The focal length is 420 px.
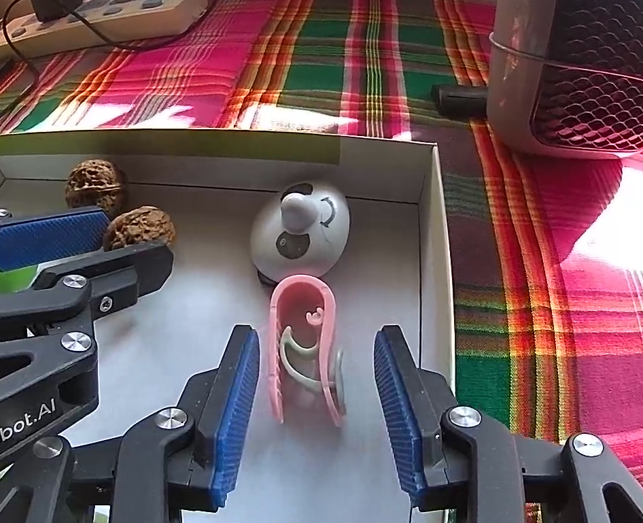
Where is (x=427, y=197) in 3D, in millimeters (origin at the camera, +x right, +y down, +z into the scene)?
(42, -25, 160)

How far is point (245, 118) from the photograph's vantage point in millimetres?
215

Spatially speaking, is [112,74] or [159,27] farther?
[159,27]

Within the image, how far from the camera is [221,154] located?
0.551 ft

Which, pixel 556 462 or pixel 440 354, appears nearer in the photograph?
pixel 556 462

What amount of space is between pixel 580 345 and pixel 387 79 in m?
0.192

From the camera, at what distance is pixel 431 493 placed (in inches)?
2.61

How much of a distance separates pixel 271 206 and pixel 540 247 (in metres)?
0.118

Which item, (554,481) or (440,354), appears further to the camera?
(440,354)

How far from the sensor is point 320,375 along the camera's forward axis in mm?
123

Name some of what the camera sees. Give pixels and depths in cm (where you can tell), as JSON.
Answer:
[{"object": "pink clip", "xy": [306, 345], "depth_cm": 13.5}, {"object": "white box", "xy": [435, 254]}]

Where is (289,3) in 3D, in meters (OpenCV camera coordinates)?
(-0.027, -0.228, 0.321)

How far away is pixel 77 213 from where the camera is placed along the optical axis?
140 millimetres

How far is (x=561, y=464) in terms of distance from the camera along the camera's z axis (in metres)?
0.067

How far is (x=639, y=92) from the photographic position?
0.498 ft

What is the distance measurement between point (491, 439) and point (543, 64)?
157mm

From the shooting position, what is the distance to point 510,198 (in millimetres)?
187

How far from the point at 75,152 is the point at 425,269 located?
0.555 feet
